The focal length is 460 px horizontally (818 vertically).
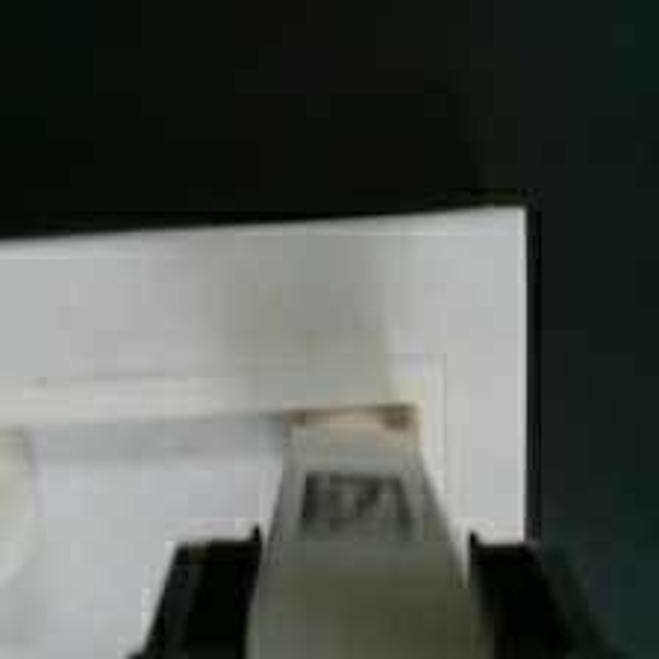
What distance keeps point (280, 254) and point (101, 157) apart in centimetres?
6.5

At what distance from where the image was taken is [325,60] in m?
0.14

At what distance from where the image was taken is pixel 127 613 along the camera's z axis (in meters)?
0.15

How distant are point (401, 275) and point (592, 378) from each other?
0.243ft

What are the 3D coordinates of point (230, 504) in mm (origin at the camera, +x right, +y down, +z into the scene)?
(-33, 32, 148)

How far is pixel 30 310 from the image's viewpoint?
0.386 feet

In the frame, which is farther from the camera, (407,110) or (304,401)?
(407,110)

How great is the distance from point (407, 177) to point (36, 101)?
0.11 metres

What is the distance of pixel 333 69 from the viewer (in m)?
0.14

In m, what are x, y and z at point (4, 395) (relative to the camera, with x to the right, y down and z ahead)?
(-0.085, 0.010, 0.119)

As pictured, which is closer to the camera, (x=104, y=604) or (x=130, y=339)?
(x=130, y=339)

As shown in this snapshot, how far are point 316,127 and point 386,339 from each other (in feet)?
0.15

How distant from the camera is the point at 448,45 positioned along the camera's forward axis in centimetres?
13.9

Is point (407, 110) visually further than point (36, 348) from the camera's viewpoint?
Yes

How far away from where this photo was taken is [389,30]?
5.47 inches

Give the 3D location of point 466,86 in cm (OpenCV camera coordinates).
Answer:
(4.0, -4.0, 14.0)

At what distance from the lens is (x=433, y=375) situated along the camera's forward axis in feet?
0.39

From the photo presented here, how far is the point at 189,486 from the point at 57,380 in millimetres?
43

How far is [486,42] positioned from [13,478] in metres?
0.16

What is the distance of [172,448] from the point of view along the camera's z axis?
0.479 feet

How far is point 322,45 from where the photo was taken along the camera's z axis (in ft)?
0.46
